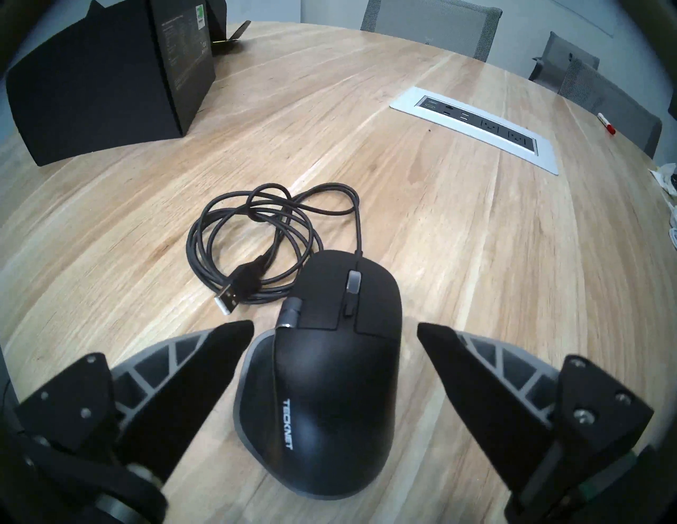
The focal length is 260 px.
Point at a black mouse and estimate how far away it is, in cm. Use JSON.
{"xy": [313, 412], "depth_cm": 9.1}
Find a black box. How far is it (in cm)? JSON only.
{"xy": [125, 77], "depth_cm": 19.9}
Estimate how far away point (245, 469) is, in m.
0.107
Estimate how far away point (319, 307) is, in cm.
11.7
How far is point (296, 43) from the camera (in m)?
0.555
